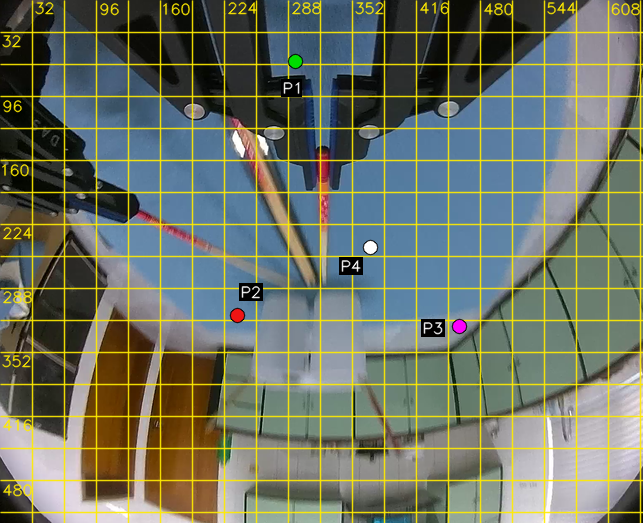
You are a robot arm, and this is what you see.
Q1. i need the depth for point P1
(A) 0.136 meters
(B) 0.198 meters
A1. A

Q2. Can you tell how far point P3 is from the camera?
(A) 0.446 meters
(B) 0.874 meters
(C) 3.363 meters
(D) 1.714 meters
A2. D

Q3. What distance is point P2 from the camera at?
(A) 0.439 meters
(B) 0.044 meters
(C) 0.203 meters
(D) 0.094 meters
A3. A

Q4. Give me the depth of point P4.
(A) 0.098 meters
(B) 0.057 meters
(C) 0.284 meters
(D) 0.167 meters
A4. C

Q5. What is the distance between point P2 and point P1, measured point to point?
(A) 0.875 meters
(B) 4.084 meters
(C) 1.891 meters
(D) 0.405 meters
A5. D

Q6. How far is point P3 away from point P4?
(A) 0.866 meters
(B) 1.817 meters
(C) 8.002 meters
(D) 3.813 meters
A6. B

